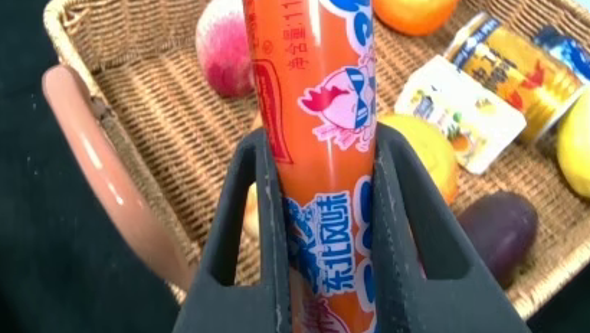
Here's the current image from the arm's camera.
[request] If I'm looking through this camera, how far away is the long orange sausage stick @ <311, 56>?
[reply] 9 cm
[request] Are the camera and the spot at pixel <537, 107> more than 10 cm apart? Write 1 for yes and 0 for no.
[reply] 1
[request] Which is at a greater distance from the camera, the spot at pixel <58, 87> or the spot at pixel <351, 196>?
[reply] The spot at pixel <58, 87>
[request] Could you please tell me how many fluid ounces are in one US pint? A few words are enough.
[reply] 16 US fluid ounces
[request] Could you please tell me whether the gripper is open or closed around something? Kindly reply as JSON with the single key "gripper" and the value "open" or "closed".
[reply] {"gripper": "closed"}
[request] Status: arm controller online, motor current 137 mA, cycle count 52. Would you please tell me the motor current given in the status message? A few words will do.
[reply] 137 mA
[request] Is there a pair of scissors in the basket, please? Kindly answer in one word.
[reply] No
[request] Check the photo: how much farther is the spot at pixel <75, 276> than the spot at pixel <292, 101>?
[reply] 16 cm
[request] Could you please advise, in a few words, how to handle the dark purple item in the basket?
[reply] Grasp gently to avoid bruising it.
